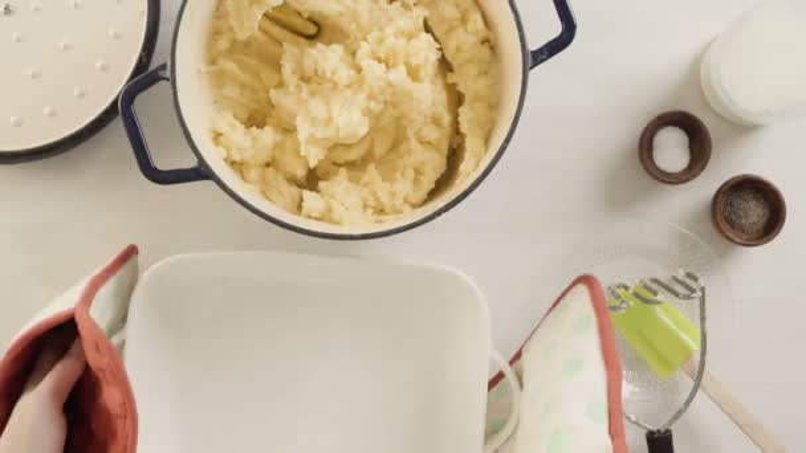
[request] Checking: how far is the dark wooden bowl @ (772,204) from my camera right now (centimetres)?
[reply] It's roughly 92.8 cm from the lens.
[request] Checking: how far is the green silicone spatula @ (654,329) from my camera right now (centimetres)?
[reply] It's roughly 91.7 cm from the lens.
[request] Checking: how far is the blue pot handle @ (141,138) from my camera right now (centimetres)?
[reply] It's roughly 80.6 cm from the lens.
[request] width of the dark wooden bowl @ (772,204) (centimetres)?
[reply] Approximately 5.8 cm.
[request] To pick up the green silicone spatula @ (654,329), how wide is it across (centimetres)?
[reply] Roughly 4.7 cm.
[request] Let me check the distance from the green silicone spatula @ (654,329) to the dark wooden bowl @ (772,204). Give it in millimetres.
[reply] Around 143 mm, point to point.
